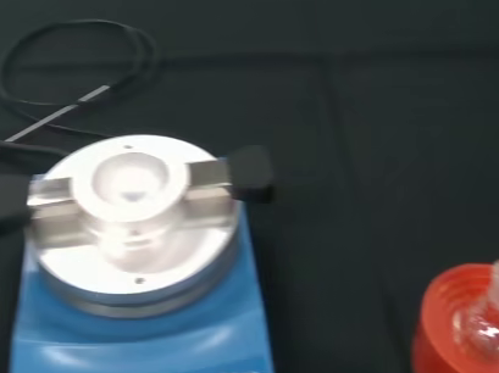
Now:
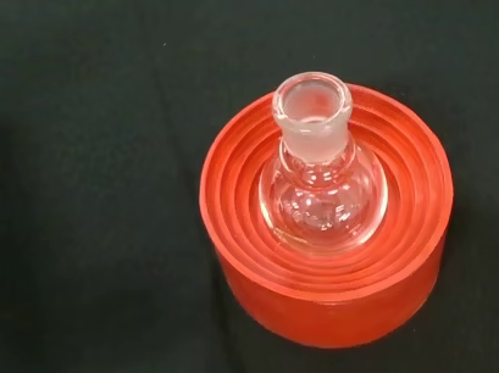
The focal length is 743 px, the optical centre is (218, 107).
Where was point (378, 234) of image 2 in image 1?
out of view
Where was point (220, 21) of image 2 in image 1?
[413, 210]
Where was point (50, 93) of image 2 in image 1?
[299, 228]
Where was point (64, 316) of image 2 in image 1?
[310, 369]
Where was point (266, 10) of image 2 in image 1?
[444, 210]
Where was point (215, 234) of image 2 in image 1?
[432, 339]
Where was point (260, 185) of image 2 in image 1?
[457, 318]
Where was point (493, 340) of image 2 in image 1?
out of view
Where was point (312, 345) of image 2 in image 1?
out of view
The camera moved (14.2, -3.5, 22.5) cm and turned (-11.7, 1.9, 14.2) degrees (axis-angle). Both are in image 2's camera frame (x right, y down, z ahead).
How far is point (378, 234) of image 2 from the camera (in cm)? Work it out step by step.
In image 1: out of view, so can't triangulate
Depth ≈ 27.7 cm
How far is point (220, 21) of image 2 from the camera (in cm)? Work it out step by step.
In image 1: (413, 210)
Lens distortion: small
Without the rotation = (413, 210) rotated by (11.7, -1.9, -14.2) degrees = (387, 11)
Parallax in x = 387 − 220 = 167 px
Pixels from centre = 387 − 218 = 169 px
Depth = (focal length × move right − pixels from centre × move ahead) / parallax = (743 × 14.2 − 169 × 22.5) / 167 = (10550.6 − 3802.5) / 167 = 6748.1 / 167 = 40.4 cm
